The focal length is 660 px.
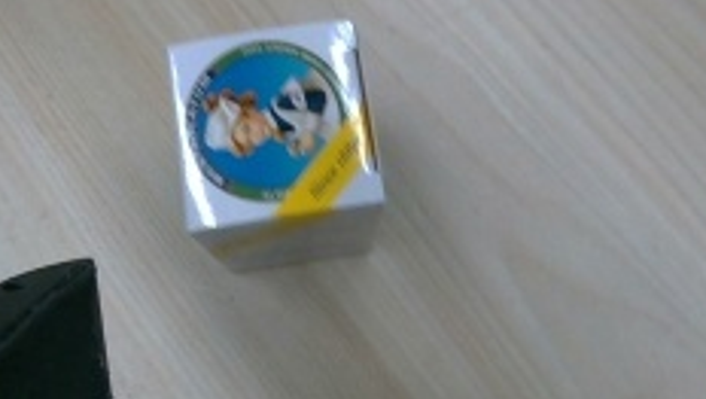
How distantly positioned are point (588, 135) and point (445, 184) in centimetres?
5.1

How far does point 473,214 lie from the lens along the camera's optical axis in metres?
0.21

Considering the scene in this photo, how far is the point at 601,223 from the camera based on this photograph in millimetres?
211

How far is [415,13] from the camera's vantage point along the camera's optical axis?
0.23 metres

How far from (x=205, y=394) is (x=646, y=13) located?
19.4 cm

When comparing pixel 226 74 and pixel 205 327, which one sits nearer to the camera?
pixel 226 74

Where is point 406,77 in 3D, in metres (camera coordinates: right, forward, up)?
(0.018, 0.223, 0.040)

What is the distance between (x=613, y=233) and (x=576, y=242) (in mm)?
13

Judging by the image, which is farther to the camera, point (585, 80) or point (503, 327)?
point (585, 80)

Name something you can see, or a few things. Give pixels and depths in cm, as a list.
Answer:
- small white box (281, 147): 14.9 cm

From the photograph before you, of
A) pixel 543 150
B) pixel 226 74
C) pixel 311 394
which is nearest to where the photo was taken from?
pixel 226 74

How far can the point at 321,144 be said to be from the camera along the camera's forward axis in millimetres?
149

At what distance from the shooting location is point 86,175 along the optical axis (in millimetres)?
211

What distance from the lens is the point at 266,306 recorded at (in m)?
0.20

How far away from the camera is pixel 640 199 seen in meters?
0.21

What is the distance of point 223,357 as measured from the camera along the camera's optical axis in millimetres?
198

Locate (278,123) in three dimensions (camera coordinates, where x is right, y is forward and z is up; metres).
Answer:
(-0.017, 0.150, 0.017)

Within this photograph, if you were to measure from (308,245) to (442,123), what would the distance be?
0.07m
